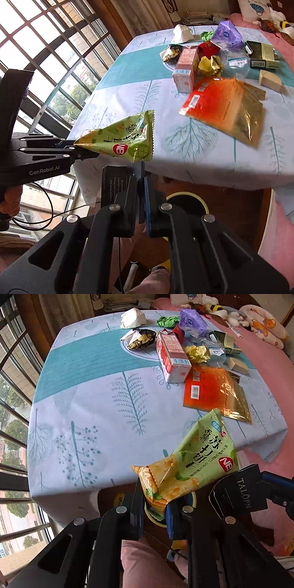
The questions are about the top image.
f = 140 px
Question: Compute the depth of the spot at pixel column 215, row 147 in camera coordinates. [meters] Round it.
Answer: 0.20m

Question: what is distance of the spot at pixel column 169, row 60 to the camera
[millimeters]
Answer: 311mm

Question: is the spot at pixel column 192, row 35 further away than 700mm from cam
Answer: no

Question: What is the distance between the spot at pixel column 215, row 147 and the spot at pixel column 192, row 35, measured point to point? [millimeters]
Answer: 417mm

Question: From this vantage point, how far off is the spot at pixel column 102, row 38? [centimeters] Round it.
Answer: 68cm

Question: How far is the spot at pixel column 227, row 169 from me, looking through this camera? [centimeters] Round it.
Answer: 18cm

